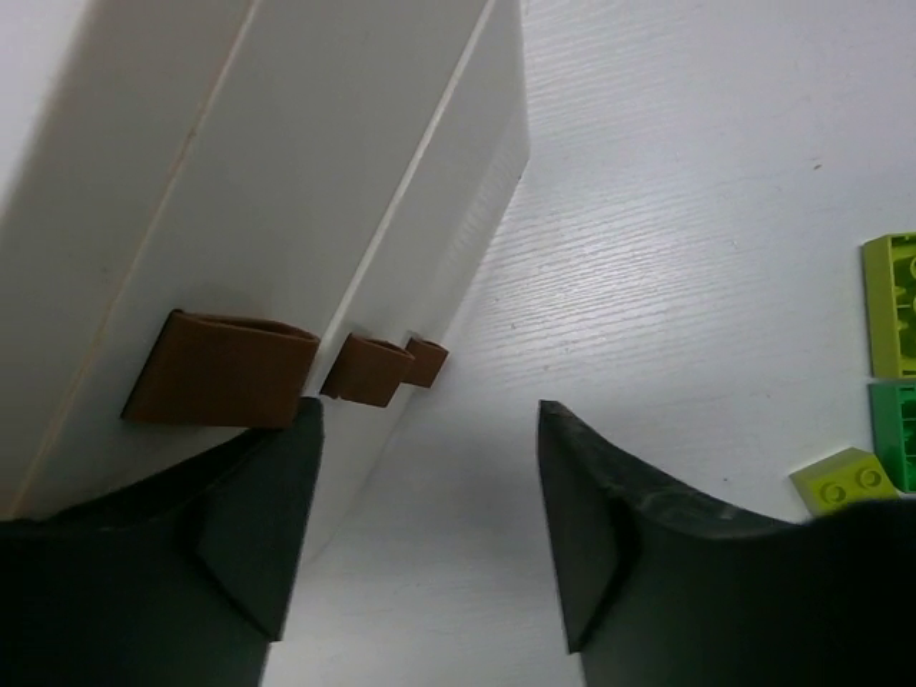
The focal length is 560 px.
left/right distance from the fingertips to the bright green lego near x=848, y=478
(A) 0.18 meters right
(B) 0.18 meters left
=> (A)
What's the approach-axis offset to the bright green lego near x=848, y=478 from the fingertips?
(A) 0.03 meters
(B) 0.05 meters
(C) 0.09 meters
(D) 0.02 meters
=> (A)
